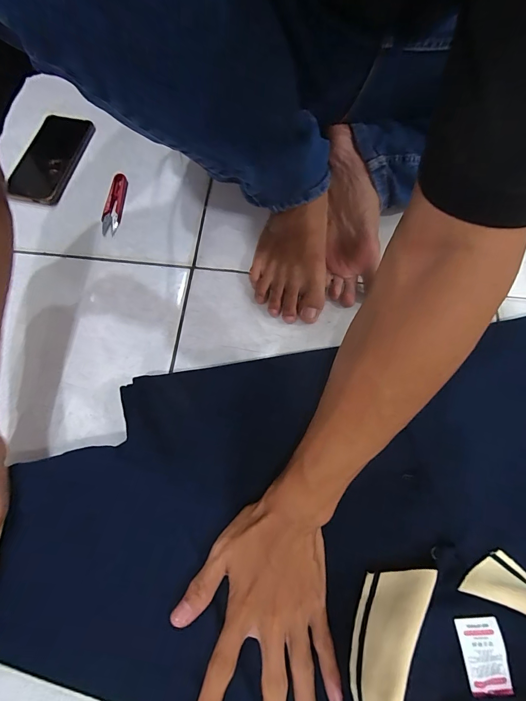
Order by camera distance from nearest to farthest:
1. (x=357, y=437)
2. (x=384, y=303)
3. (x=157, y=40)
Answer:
(x=157, y=40)
(x=384, y=303)
(x=357, y=437)

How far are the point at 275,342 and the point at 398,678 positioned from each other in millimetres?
311

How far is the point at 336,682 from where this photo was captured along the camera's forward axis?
11.12 inches

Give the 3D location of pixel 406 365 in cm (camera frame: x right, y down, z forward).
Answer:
(9.5, 1.0, 22.6)

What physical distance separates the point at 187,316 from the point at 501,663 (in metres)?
0.430

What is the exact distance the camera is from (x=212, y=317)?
0.435 m

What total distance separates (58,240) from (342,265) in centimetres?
38.8

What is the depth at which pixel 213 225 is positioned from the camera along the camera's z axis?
1.563ft

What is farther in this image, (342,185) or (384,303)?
(342,185)

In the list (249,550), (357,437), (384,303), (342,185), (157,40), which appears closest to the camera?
(157,40)

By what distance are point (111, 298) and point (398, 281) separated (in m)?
0.359

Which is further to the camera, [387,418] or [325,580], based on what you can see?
[325,580]

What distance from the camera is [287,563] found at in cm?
29.4

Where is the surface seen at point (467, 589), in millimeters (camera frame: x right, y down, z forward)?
(165, 192, 277)

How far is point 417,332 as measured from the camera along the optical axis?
0.219 meters

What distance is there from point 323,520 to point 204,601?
11.9 centimetres

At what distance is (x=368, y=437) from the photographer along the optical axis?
25.6 cm

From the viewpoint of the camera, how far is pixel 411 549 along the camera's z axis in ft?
0.978

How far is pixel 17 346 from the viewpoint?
0.422 metres

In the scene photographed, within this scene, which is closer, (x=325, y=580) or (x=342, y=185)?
(x=325, y=580)

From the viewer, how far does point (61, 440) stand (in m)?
0.380

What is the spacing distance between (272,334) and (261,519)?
20.8 cm

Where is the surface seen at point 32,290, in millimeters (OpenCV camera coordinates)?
(-301, -79, 449)
